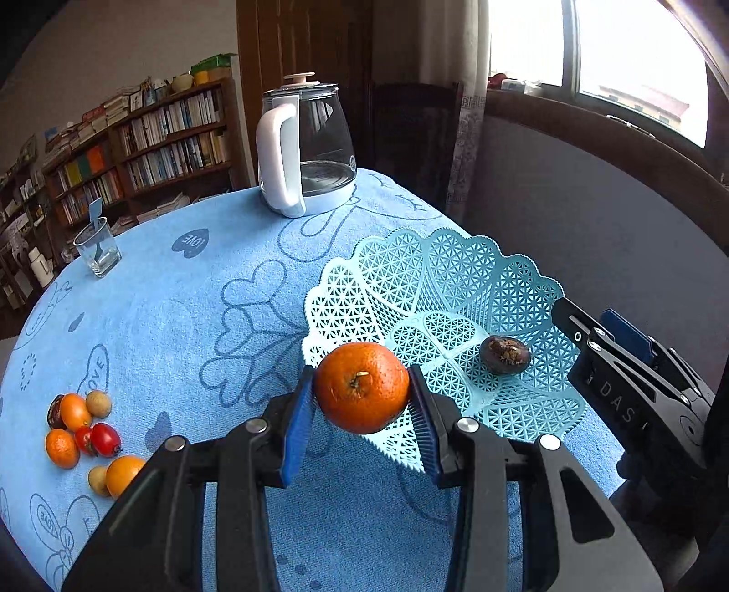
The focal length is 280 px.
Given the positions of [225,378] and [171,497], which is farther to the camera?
[225,378]

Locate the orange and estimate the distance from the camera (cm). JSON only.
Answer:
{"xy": [361, 387], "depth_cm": 9.8}

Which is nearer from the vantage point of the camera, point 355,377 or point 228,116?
point 355,377

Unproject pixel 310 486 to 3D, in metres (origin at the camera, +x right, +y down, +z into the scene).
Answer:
(-0.033, 0.119, 0.148)

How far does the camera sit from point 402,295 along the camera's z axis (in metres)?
0.252

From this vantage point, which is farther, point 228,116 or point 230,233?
point 228,116

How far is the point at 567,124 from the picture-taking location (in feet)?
1.584

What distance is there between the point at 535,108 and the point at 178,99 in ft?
5.661

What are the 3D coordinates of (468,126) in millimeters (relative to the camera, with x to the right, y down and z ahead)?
(387, -629, 817)

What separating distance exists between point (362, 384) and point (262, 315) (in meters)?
0.176

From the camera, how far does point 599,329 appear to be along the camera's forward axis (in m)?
0.102

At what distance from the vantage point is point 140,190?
1284mm

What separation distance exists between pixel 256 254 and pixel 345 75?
165.7cm

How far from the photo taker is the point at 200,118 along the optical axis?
1157mm

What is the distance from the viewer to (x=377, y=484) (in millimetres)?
149

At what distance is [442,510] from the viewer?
0.133m

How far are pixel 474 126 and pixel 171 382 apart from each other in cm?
110.2

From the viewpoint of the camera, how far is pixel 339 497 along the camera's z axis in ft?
0.469
